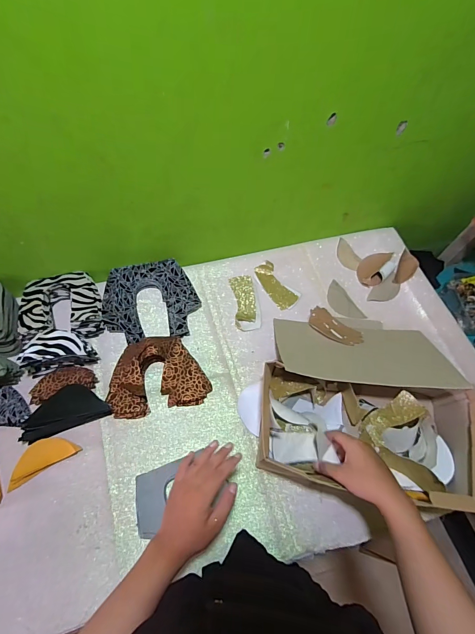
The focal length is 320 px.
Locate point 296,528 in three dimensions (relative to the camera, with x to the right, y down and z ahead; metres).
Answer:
(0.094, 0.349, 0.534)

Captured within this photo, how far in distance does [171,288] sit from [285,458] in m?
0.406

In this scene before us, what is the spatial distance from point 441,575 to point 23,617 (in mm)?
566

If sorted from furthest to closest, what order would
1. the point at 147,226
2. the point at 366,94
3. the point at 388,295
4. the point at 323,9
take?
the point at 388,295 > the point at 147,226 > the point at 366,94 > the point at 323,9

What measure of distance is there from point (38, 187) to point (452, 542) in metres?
1.679

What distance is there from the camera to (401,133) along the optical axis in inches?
25.32

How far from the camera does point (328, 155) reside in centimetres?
62.5

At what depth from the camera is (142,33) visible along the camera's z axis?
0.393m

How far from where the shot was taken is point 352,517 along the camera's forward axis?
548 mm

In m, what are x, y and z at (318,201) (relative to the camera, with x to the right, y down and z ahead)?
(0.171, -0.247, 0.721)

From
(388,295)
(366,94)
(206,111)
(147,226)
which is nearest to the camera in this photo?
(206,111)

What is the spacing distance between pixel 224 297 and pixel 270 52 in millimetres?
433

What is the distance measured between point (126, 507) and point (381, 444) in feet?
1.454

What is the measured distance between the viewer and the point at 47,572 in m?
0.471

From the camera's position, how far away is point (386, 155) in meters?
0.680

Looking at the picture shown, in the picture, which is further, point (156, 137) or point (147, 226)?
point (147, 226)

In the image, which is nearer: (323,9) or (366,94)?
(323,9)

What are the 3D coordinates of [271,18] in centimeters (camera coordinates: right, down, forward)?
(4.0, -37.1, 41.7)

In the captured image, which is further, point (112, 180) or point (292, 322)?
point (292, 322)

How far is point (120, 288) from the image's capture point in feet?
2.256

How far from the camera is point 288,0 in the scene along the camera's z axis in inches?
16.10

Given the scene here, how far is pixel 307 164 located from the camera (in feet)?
2.045

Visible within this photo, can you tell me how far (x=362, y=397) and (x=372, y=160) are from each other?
18.51 inches
